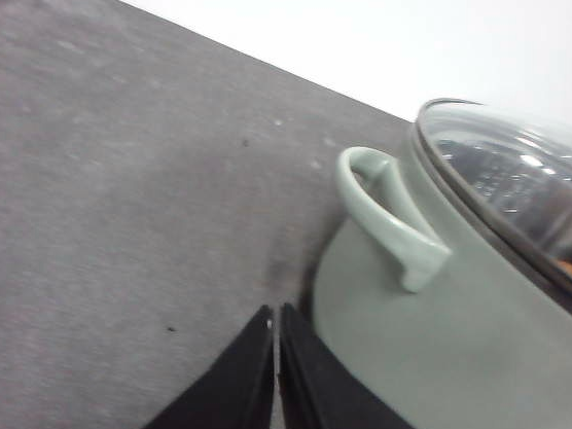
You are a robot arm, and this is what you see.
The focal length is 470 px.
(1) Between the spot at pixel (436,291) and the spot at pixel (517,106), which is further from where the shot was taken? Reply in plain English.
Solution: Looking at the spot at pixel (517,106) and the spot at pixel (436,291), the one further back is the spot at pixel (517,106).
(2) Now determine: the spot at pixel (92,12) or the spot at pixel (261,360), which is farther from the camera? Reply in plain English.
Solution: Checking the spot at pixel (92,12) against the spot at pixel (261,360), the farther from the camera turns out to be the spot at pixel (92,12).
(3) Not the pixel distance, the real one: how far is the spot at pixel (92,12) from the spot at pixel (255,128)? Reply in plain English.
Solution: Straight-line distance, the spot at pixel (92,12) to the spot at pixel (255,128): 28.2 cm.
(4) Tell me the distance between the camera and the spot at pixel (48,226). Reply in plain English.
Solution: The spot at pixel (48,226) sits 28.2 cm from the camera.
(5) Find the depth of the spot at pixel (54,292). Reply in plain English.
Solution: From the viewpoint of this photo, the spot at pixel (54,292) is 24.8 cm away.
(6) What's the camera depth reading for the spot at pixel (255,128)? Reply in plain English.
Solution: The scene depth at the spot at pixel (255,128) is 50.7 cm.
